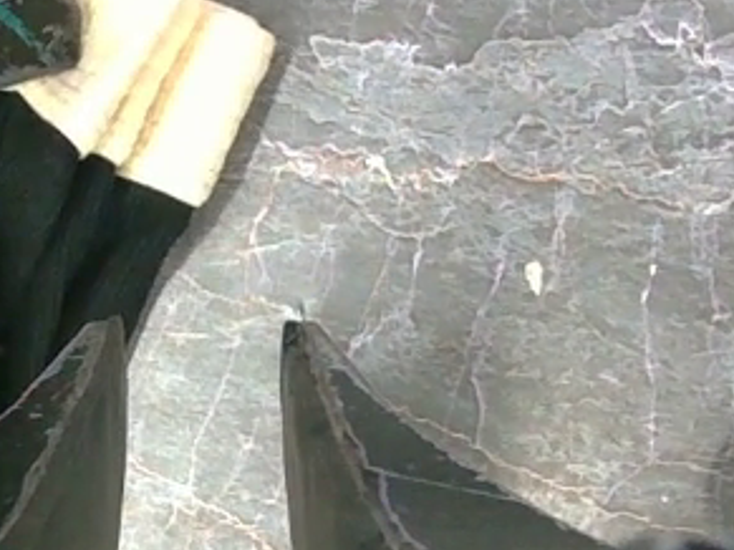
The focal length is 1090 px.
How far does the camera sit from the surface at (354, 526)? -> around 3.2 inches
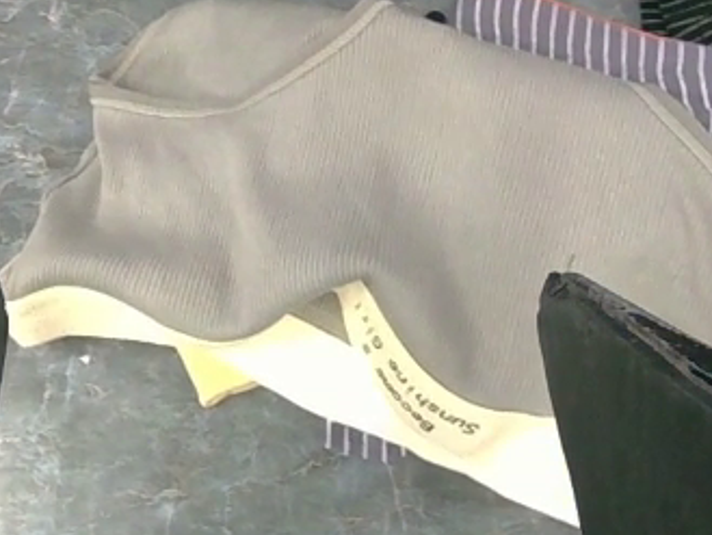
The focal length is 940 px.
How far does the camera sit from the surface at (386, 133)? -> around 11.6 inches
